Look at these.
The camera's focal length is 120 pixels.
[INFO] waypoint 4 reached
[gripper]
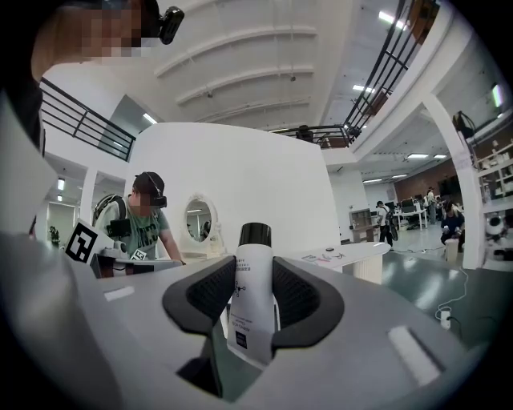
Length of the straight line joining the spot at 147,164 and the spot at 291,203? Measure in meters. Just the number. 2.94
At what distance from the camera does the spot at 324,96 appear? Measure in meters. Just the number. 3.19
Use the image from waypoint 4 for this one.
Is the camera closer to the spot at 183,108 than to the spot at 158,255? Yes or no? no
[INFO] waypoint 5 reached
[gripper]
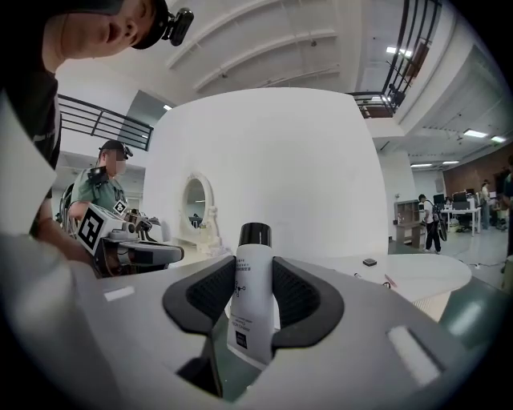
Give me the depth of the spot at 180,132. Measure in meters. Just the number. 1.74
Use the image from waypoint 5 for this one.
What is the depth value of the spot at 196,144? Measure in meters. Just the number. 1.45
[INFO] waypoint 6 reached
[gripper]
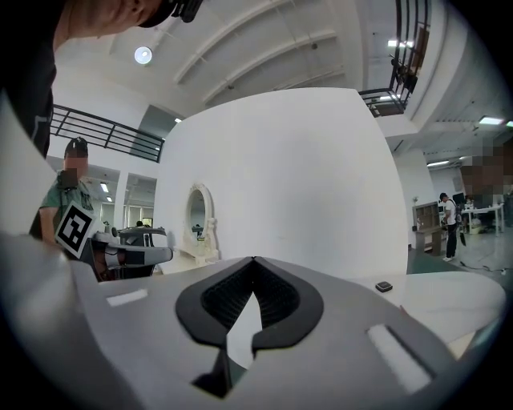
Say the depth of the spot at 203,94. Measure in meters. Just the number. 4.11
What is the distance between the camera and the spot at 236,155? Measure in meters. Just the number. 1.12
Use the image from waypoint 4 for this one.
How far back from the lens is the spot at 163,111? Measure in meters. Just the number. 3.55
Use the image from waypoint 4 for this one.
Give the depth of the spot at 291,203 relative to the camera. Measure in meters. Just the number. 1.40
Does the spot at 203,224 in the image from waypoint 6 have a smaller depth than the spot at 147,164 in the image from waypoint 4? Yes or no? yes
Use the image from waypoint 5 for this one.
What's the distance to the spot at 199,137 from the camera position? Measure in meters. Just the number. 1.43
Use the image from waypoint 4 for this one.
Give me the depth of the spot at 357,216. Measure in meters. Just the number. 3.38
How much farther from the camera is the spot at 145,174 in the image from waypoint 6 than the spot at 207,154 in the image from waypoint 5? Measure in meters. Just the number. 1.29
